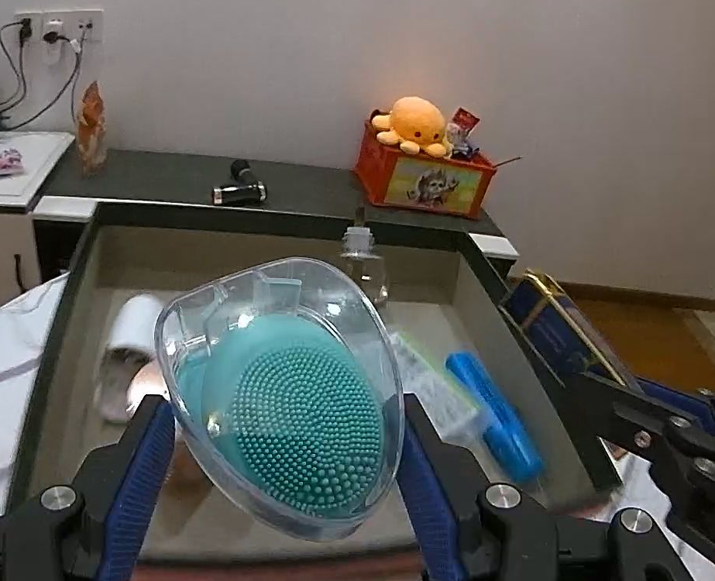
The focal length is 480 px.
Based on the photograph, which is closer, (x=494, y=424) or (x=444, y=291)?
(x=494, y=424)

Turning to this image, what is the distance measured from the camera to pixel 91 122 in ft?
3.04

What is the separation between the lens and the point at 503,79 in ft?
4.26

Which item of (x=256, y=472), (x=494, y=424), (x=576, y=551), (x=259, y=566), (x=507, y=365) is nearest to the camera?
(x=576, y=551)

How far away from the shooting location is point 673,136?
1.57 metres

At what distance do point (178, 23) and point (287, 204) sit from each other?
0.54m

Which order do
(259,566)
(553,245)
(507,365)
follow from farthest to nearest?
(553,245) > (507,365) > (259,566)

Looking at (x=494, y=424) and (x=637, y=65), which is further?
(x=637, y=65)

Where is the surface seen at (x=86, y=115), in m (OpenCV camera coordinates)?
(-0.597, -0.401, 0.896)

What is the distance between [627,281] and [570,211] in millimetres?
655

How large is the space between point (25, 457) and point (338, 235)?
0.830ft

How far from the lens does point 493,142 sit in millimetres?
1422

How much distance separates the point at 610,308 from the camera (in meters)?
2.02

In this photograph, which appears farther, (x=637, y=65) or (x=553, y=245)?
(x=553, y=245)

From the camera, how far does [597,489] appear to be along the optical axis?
218mm

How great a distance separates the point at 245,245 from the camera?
32.7 cm

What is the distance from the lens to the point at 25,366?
0.23 m

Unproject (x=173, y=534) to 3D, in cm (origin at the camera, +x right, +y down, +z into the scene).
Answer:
(-8.0, 11.4, 18.7)

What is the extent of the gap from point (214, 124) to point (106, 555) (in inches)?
49.84

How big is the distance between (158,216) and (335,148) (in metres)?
1.08

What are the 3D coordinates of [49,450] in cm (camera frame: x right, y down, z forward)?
(-13.5, 7.4, 17.3)

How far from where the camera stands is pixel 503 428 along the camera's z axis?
10.82 inches

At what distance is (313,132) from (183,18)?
47.2 cm
